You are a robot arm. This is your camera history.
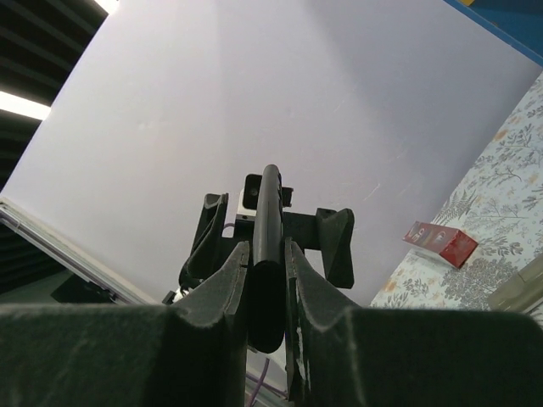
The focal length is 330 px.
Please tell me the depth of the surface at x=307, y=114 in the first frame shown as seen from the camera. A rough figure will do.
about 80 cm
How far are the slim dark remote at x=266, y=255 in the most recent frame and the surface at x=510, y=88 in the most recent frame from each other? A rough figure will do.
about 91 cm
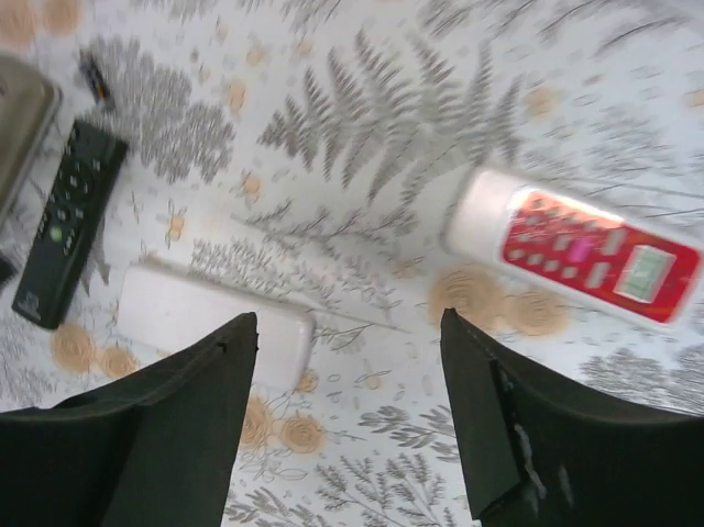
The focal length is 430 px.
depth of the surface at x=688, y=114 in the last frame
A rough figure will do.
about 23 cm
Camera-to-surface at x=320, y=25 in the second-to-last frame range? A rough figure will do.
about 79 cm
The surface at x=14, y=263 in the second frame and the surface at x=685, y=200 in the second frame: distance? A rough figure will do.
about 45 cm
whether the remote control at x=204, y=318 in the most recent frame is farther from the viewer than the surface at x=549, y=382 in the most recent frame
yes
